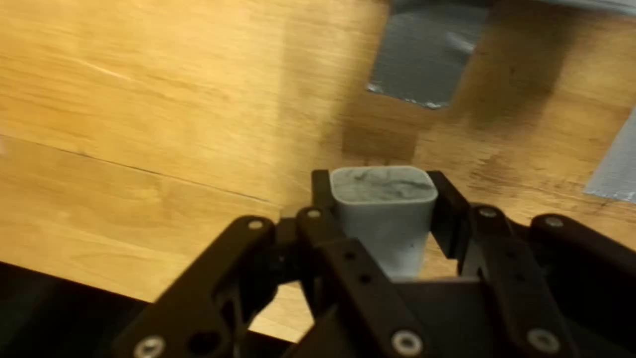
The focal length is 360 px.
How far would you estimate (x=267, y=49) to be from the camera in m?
0.214

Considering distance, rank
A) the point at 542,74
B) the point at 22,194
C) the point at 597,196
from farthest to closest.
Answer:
the point at 22,194, the point at 597,196, the point at 542,74

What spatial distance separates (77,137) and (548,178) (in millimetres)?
324

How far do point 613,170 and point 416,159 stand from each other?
0.110 meters

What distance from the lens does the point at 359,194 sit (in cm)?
14.8

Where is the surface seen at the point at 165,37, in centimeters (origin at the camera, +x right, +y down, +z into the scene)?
(-9.4, -8.7, 22.2)

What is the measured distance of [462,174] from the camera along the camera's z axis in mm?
229

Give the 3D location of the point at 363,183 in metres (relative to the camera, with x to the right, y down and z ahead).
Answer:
(0.019, 0.001, 0.154)

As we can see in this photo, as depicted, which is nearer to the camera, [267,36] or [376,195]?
[376,195]

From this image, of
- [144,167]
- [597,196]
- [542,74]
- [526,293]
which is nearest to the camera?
[526,293]

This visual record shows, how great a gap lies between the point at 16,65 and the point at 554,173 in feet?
1.178

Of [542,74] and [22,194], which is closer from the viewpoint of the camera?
[542,74]

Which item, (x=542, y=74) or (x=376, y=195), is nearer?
(x=376, y=195)

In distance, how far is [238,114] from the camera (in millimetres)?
238

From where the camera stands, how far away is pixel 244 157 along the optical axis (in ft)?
0.829

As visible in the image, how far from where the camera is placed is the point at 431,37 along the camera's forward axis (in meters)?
0.193

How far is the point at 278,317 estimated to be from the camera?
1.079 feet

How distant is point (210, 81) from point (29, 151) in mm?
174

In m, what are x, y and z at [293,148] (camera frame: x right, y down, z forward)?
(-0.017, -0.021, 0.243)

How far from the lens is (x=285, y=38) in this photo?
209 mm

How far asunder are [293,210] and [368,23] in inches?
5.34

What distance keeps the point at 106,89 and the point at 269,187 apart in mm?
128

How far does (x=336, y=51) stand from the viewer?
207 mm
